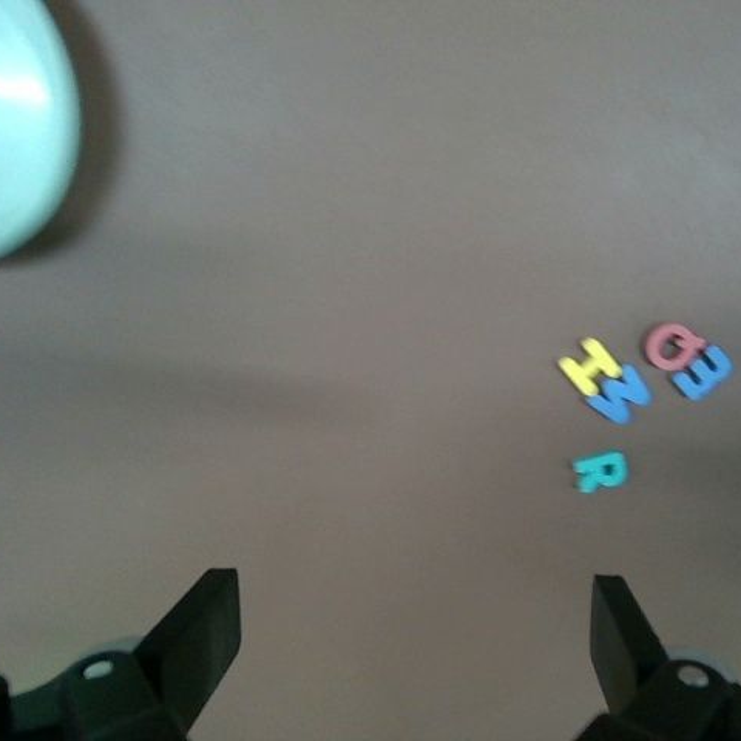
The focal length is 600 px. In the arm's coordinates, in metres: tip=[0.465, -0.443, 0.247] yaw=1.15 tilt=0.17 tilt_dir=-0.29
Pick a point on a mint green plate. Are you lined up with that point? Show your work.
Mint green plate: at (14, 84)
Going straight down, the gripper lands at: (430, 373)
Offset right in the image ≈ -0.241 m
Offset up in the image ≈ 0.184 m
Image right, in the arm's axes = (cos(yaw), sin(yaw)) = (cos(1.15), sin(1.15)) = (0.408, 0.913)
Image up, in the arm's axes = (-sin(yaw), cos(yaw)) = (-0.913, 0.408)
Move = offset right × image right + offset up × image up = -0.241 × (0.408, 0.913) + 0.184 × (-0.913, 0.408) = (-0.266, -0.145) m
New position = tip + move = (0.465, -0.443) + (-0.266, -0.145) = (0.199, -0.588) m
Length of the move = √((-0.266)² + (-0.145)²) = 0.303 m
Lined up (within 0.02 m)? 0.303 ≥ 0.02, so no
